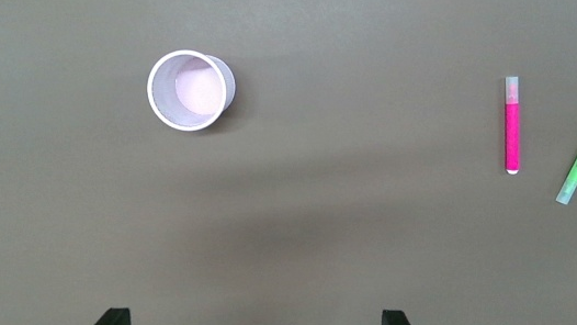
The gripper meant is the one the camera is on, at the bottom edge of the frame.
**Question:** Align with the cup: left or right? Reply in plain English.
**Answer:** Left, judging by the image.

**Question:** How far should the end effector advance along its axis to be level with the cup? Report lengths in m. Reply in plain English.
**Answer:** Still 0.413 m.

